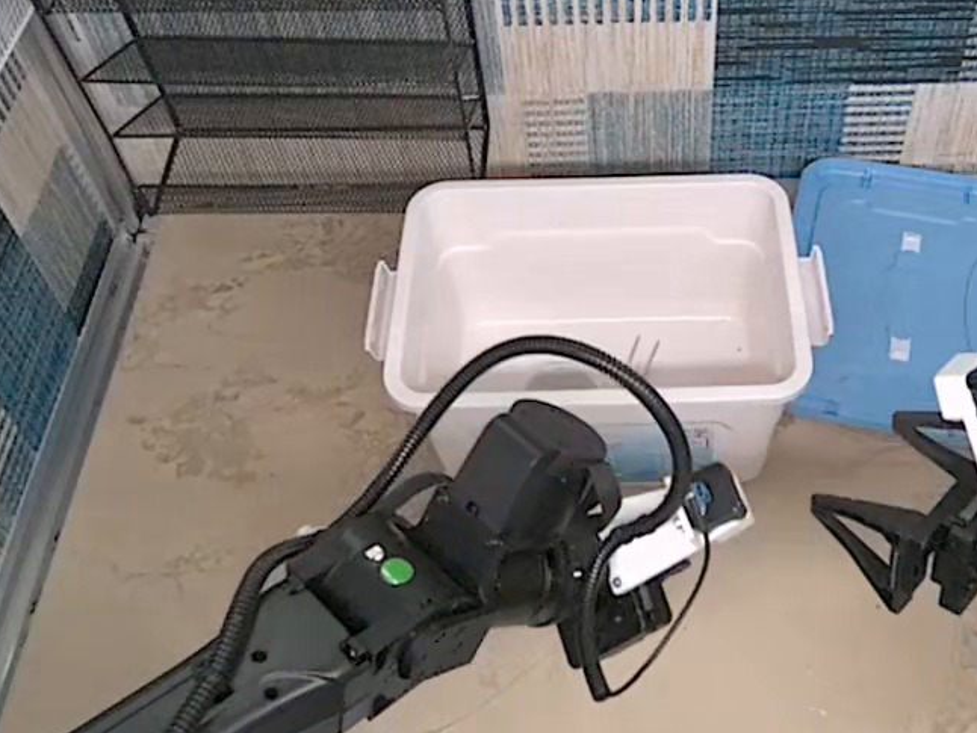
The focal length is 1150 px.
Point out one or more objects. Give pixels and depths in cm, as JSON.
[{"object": "black wire shelf rack", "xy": [232, 34], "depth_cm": 111.7}]
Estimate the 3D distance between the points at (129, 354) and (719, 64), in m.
0.65
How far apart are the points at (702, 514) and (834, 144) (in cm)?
70.3
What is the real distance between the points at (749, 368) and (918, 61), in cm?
37.7
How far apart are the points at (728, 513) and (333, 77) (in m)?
0.72
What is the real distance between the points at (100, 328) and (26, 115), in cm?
22.8
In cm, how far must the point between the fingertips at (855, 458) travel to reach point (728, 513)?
12.6
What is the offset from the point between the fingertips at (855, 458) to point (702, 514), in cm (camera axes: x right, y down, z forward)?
-10.2, 1.9, -8.8
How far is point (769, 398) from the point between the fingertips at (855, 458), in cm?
15.3
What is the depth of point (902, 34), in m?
1.15
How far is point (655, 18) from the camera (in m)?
1.13
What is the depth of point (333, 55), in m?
1.14
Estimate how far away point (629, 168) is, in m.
1.26
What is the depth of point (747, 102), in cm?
120.5
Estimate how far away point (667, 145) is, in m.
1.25
